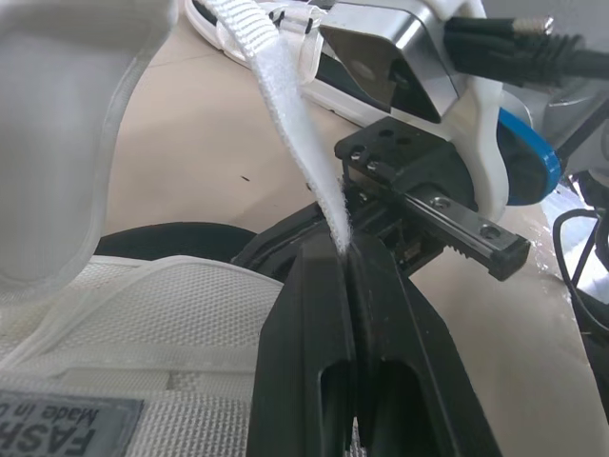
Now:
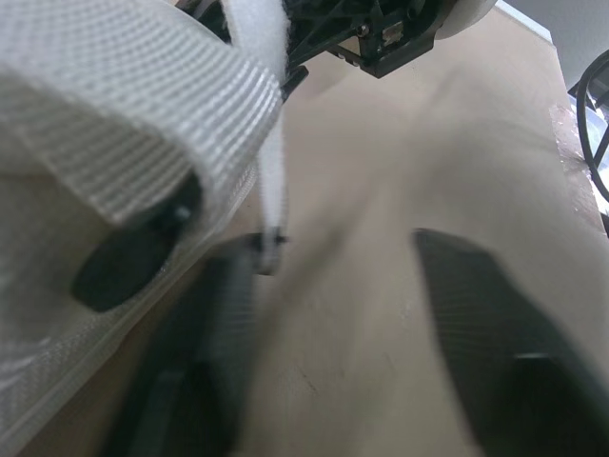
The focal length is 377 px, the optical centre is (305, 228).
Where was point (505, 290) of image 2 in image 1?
on the gripper
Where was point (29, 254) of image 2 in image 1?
out of view
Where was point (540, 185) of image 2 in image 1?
[524, 316]
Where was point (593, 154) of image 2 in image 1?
[570, 275]
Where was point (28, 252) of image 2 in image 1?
out of view
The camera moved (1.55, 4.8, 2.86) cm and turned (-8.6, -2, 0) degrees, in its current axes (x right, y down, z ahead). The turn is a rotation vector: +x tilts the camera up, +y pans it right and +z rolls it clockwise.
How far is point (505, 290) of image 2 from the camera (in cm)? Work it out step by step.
Match in image 1: it moves with the camera, so can't triangulate
Estimated depth ≈ 7.2 cm
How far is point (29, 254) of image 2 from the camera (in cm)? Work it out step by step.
Match in image 1: out of view, so can't triangulate
Estimated depth ≈ 6.2 cm
